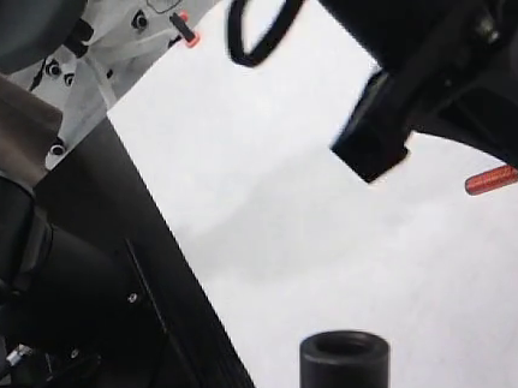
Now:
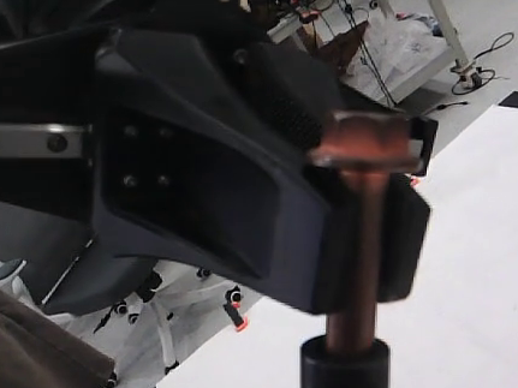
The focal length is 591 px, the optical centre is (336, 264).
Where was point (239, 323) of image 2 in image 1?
[191, 38]
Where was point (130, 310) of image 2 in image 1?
[64, 70]
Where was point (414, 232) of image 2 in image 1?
moved
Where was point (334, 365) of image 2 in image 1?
moved
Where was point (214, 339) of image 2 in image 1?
[164, 59]
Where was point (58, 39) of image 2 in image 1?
moved
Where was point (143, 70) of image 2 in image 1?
moved
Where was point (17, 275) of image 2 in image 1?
out of view
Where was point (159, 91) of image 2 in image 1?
moved
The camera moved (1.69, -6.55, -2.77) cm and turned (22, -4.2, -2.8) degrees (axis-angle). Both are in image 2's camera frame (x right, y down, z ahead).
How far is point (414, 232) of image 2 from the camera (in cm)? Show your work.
Same point in image 1: it moved, so can't triangulate
Depth by eye ≈ 11.3 cm
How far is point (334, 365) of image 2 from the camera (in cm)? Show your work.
Same point in image 1: it moved, so can't triangulate
Depth by eye ≈ 10.4 cm
